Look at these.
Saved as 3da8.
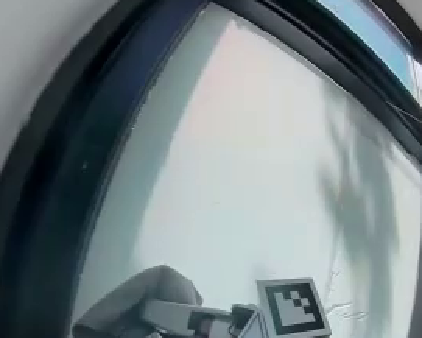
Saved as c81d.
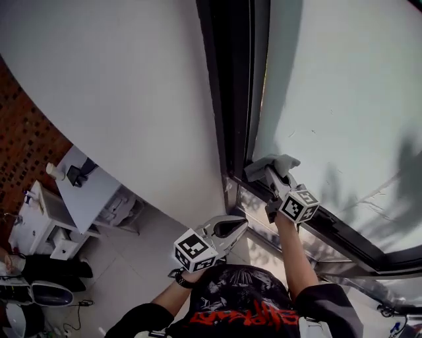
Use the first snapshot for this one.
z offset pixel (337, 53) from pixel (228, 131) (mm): 124
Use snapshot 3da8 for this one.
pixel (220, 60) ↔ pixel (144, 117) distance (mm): 195
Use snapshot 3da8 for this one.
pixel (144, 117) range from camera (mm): 368
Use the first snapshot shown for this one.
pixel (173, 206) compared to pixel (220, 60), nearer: pixel (173, 206)
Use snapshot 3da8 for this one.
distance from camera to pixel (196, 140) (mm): 384
